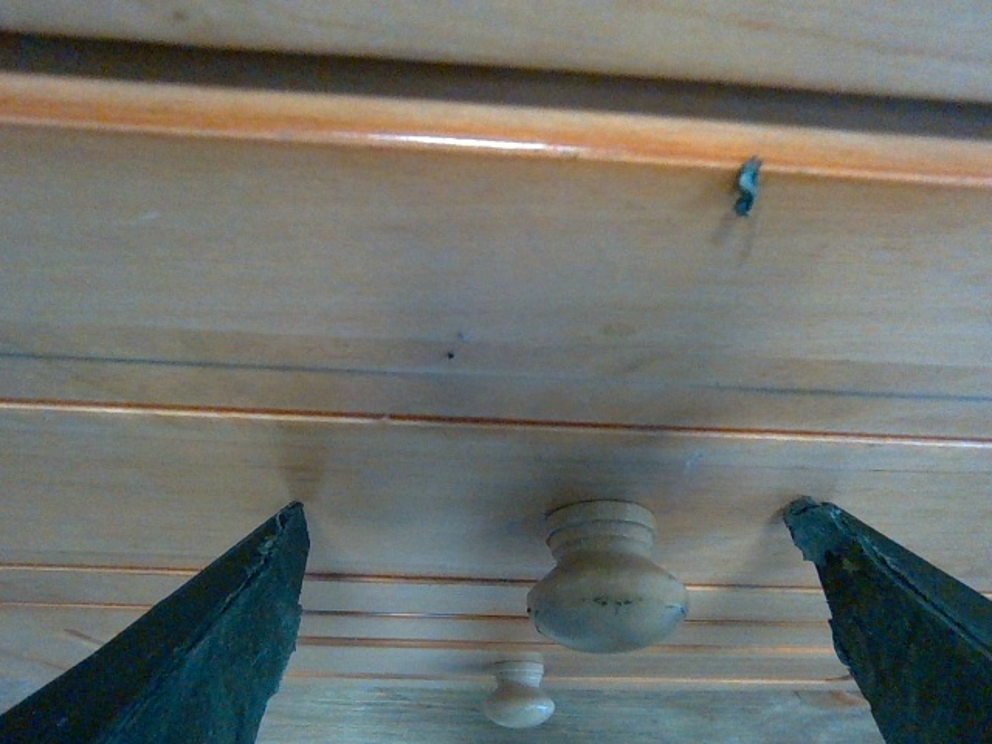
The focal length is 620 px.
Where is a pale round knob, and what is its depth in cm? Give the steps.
Location: (608, 600)
Endpoints: (607, 501), (607, 651)
Span in the image = 651 - 501 = 150 px
Physical span ≈ 2.3 cm
Depth = focal length · physical span / span in the image = 620 · 2.3 / 150 = 9.5 cm
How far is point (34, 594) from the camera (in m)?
0.138
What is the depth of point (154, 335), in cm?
6.6
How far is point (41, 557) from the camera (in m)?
0.119
